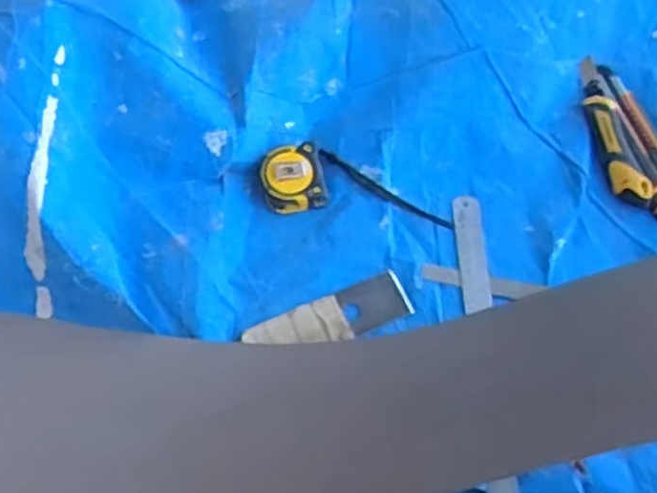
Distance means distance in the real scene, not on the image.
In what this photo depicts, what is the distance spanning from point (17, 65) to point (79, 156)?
0.102m

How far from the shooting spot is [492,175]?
80.3cm

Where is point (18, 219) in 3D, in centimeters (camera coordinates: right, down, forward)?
(-29.7, -2.6, 70.6)

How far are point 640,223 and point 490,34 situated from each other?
26.0cm

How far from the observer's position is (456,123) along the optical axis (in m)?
0.811

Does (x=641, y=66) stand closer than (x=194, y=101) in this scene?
No

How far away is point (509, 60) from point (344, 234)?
27.6 cm

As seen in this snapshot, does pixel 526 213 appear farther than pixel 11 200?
Yes

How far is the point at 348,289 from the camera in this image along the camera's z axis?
0.740m

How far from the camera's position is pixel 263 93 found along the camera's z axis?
77.9 centimetres

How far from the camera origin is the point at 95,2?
73.6 cm

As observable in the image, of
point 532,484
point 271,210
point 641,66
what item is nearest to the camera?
point 532,484

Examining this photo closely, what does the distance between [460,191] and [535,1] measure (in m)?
0.243

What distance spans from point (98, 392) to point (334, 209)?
293 millimetres

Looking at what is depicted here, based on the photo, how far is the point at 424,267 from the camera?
0.758m

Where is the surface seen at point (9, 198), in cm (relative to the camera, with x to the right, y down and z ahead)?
(-30.3, -4.6, 70.0)

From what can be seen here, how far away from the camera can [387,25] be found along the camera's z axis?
825 millimetres

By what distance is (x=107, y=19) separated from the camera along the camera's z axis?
739 millimetres

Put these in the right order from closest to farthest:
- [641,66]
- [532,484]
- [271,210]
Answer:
[532,484], [271,210], [641,66]

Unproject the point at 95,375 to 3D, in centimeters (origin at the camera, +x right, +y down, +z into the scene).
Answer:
(-22.1, 12.2, 70.4)

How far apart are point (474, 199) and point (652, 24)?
317 mm

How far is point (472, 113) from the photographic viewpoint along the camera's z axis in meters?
0.814

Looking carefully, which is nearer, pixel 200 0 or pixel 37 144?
pixel 37 144
